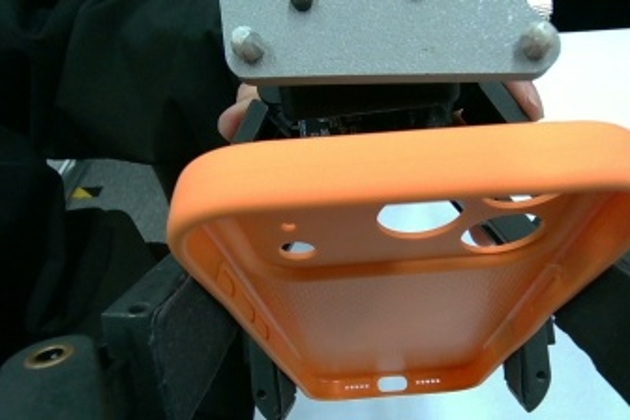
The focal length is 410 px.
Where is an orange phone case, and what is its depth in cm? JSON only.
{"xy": [375, 308], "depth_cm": 9.4}
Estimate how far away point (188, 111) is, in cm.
28.8
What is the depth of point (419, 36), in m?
0.073
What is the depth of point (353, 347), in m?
0.125
